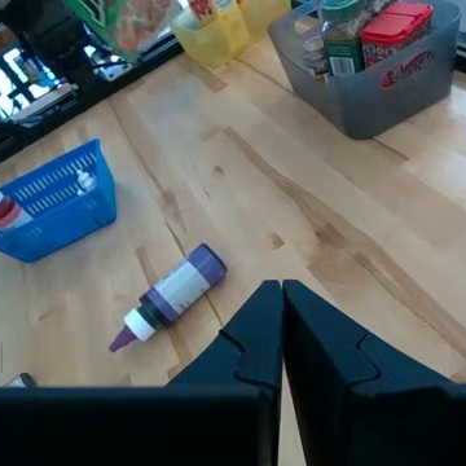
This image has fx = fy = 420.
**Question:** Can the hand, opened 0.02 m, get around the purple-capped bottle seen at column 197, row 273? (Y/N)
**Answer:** N

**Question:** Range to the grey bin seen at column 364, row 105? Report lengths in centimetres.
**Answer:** It's about 40 cm away.

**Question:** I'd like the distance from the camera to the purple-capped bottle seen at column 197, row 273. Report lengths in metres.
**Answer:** Depth: 0.36 m.

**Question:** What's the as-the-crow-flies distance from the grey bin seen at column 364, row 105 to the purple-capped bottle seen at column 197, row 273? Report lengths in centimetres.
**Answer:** approx 23 cm

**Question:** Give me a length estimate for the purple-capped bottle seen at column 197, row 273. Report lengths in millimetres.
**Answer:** Around 120 mm long.

